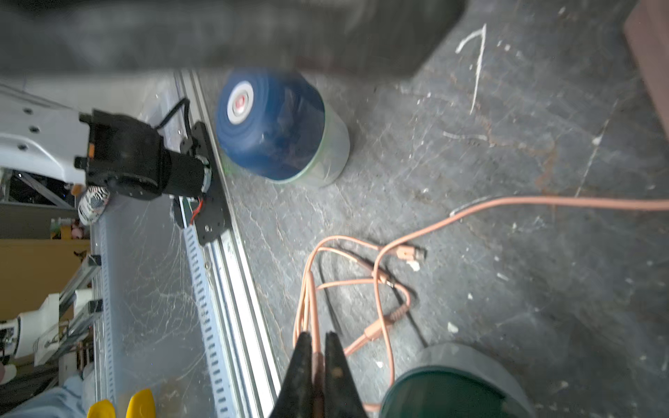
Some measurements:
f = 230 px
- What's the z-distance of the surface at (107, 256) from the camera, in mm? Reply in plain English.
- From the viewpoint of this photo, the surface at (107, 256) is 574 mm away.
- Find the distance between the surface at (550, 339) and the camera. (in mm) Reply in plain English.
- Relative to the camera, the surface at (550, 339) sits at a depth of 155 mm.
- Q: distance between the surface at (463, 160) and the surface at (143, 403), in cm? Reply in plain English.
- The Euclidean distance from the surface at (463, 160) to the surface at (143, 403) measures 55.3 cm.
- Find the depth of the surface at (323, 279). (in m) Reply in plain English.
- Along the camera's viewing axis, the surface at (323, 279) is 0.250 m out.
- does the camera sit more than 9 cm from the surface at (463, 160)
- Yes
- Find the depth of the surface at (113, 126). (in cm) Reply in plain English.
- From the lens, the surface at (113, 126) is about 26.0 cm away.
